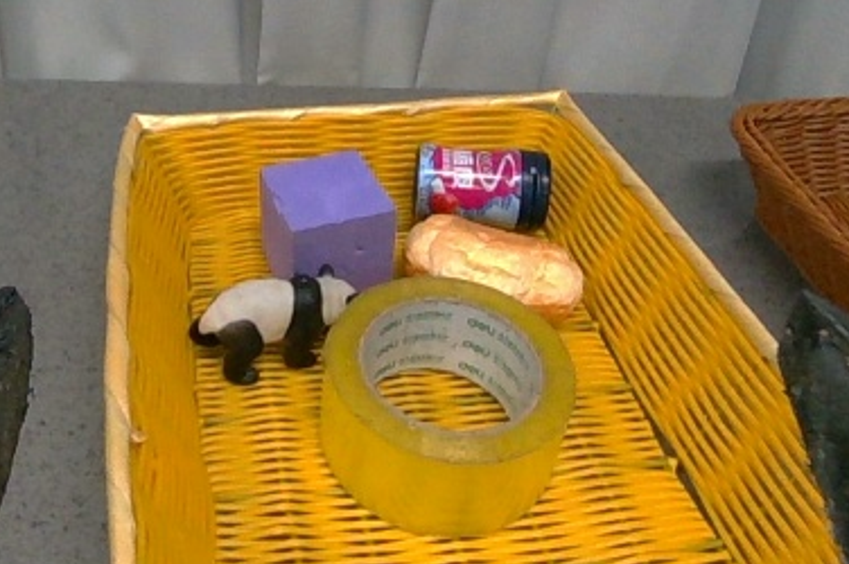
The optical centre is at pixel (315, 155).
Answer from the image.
- In m, how far is the panda from the fingertips along x, y and z, given camera axes x right, y down, z forward? Positive values mean it lies in that axis's positive direction from the fingertips.
= (-0.037, 0.057, 0.330)
